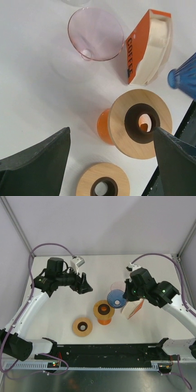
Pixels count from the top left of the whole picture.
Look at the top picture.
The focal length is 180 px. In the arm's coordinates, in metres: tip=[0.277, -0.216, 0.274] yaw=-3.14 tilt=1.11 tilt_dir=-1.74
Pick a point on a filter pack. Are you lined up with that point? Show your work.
Filter pack: pixel (148, 47)
Where the gripper would land, going straight down: (74, 140)
Error right in the picture ≈ 0.135 m
Error up in the picture ≈ 0.194 m
Picture right, in the arm's axes = (cos(yaw), sin(yaw)) = (cos(-3.14), sin(-3.14)) = (-1.000, -0.002)
Picture up, in the arm's axes = (-sin(yaw), cos(yaw)) = (0.002, -1.000)
Move = error right × picture right + error up × picture up = 0.135 × (-1.000, -0.002) + 0.194 × (0.002, -1.000) = (-0.135, -0.194) m
Target = tip + move = (0.277, -0.216) + (-0.135, -0.194) = (0.142, -0.410) m
Length of the move = √((-0.135)² + (-0.194)²) = 0.236 m
Lined up (within 0.02 m)? 0.236 ≥ 0.02, so no
